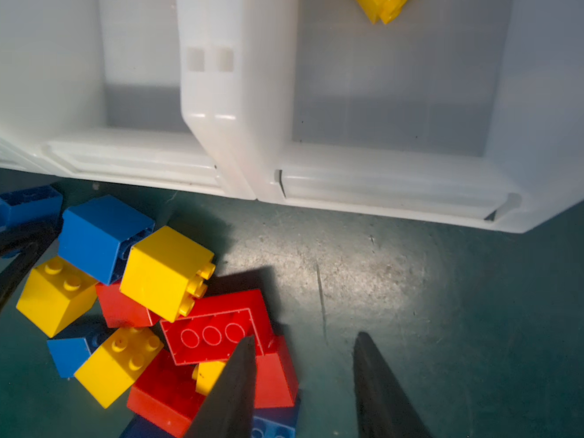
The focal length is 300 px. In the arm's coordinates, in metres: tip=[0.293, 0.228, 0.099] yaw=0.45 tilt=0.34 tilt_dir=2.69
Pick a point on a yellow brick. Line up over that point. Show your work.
Yellow brick: pixel (169, 264)
Going straight down, the gripper lands at: (325, 244)
Gap right in the picture ≈ -0.088 m
Gap up in the picture ≈ -0.007 m
Picture right, in the arm's axes = (cos(yaw), sin(yaw)) = (cos(0.45), sin(0.45)) = (0.900, 0.435)
Picture up, in the arm's axes = (-sin(yaw), cos(yaw)) = (-0.435, 0.900)
Move = gap right × picture right + gap up × picture up = -0.088 × (0.900, 0.435) + (-0.007) × (-0.435, 0.900) = (-0.076, -0.045) m
Target = tip + move = (0.293, 0.228) + (-0.076, -0.045) = (0.217, 0.183) m
Distance to move = √((-0.076)² + (-0.045)²) = 0.088 m
Lined up before moving (within 0.02 m)? 0.088 ≥ 0.02, so no
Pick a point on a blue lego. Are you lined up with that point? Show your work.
Blue lego: pixel (104, 226)
Going straight down, the gripper lands at: (325, 244)
Gap right in the picture ≈ -0.129 m
Gap up in the picture ≈ 0.013 m
Picture right, in the arm's axes = (cos(yaw), sin(yaw)) = (cos(0.45), sin(0.45)) = (0.900, 0.435)
Picture up, in the arm's axes = (-sin(yaw), cos(yaw)) = (-0.435, 0.900)
Move = gap right × picture right + gap up × picture up = -0.129 × (0.900, 0.435) + 0.013 × (-0.435, 0.900) = (-0.122, -0.044) m
Target = tip + move = (0.293, 0.228) + (-0.122, -0.044) = (0.171, 0.184) m
Distance to move = √((-0.122)² + (-0.044)²) = 0.130 m
Lined up (within 0.02 m)? 0.130 ≥ 0.02, so no
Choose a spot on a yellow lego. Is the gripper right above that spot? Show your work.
Yellow lego: pixel (60, 293)
Going straight down, the gripper lands at: (325, 244)
Gap right in the picture ≈ -0.165 m
Gap up in the picture ≈ -0.031 m
Picture right, in the arm's axes = (cos(yaw), sin(yaw)) = (cos(0.45), sin(0.45)) = (0.900, 0.435)
Picture up, in the arm's axes = (-sin(yaw), cos(yaw)) = (-0.435, 0.900)
Move = gap right × picture right + gap up × picture up = -0.165 × (0.900, 0.435) + (-0.031) × (-0.435, 0.900) = (-0.135, -0.100) m
Target = tip + move = (0.293, 0.228) + (-0.135, -0.100) = (0.158, 0.128) m
Distance to move = √((-0.135)² + (-0.100)²) = 0.168 m
Lined up (within 0.02 m)? 0.168 ≥ 0.02, so no
